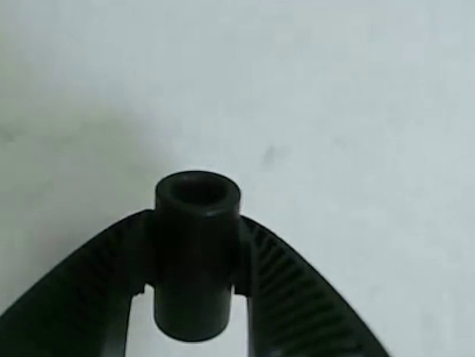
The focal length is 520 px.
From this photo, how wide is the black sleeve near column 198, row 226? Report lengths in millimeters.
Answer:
approximately 21 millimeters
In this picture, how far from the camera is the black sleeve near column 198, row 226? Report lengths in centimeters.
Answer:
approximately 12 centimeters
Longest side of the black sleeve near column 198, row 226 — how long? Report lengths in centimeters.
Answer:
approximately 4 centimeters
